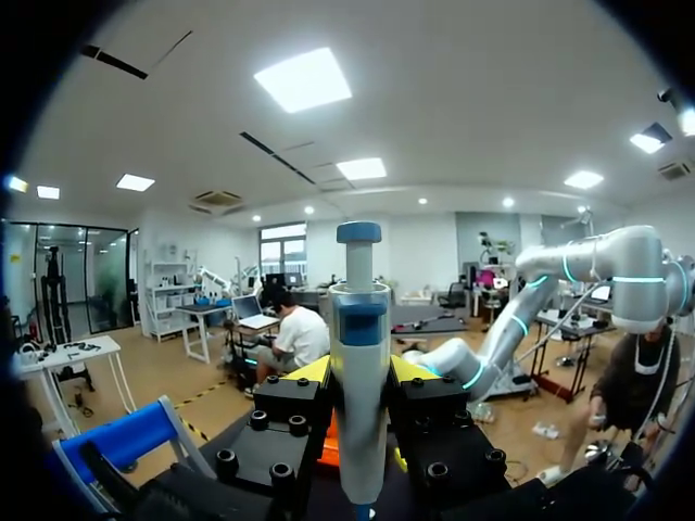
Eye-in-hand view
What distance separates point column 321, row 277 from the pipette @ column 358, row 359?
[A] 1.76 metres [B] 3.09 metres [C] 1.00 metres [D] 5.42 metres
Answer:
[D] 5.42 metres
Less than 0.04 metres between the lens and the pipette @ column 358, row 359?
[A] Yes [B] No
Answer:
[B] No
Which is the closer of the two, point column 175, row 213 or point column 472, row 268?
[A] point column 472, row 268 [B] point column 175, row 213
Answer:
[B] point column 175, row 213
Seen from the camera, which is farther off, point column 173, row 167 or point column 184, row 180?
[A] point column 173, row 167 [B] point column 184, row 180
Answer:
[B] point column 184, row 180
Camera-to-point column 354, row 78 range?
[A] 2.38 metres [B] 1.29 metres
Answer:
[B] 1.29 metres
